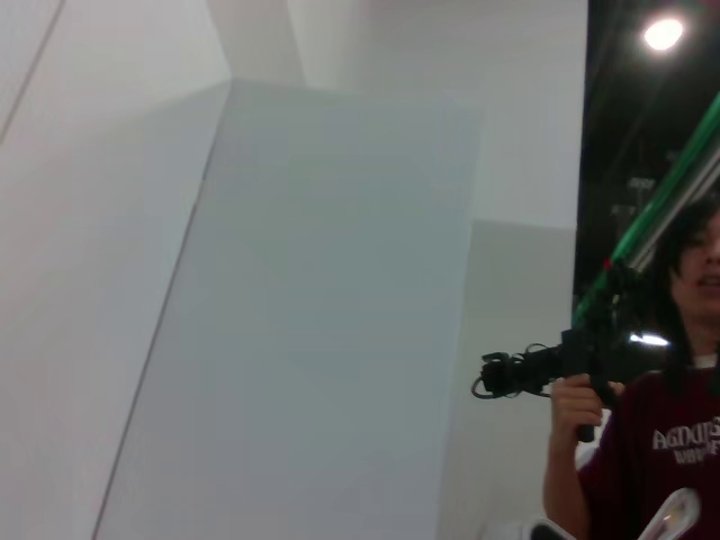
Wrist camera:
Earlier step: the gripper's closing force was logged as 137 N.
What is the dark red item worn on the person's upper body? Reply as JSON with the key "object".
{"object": "shirt"}
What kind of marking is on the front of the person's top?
Pale, light-coloured lettering
am i right that pixel (476, 272) is further from camera than pixel (16, 311)
True or false?
true
I want to know how far pixel (307, 447) is from the camera. Report lengths in millimetres.
about 838 millimetres
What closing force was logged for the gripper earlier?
137 N
I'm wondering how far the dark red shirt located at (664, 451) is from pixel (307, 447). Report lengths in millimetres.
about 573 millimetres
what is distance of the dark red shirt located at (664, 451) to the camera
Report lengths in millimetres.
about 1052 millimetres
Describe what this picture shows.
Large white panels fill most of the view, while at the right a person with dark hair holds up a black handheld device under bright overhead lights.
